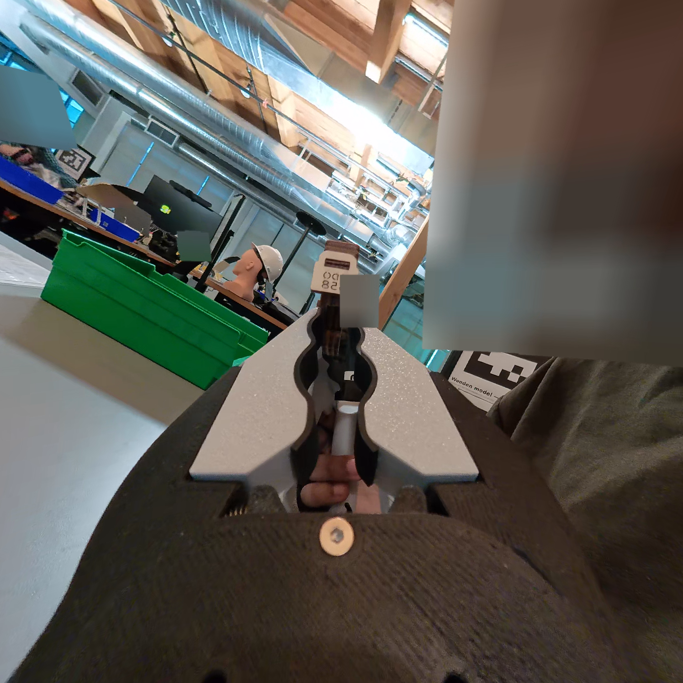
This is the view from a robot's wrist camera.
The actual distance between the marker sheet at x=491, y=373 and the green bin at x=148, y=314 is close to 0.68 m.
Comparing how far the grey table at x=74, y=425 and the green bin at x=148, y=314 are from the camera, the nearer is the grey table.
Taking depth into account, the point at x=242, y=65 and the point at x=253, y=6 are 1.96 m apart.
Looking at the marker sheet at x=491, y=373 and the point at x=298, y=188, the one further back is the point at x=298, y=188.
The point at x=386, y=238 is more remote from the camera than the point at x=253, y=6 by 2.44 m.
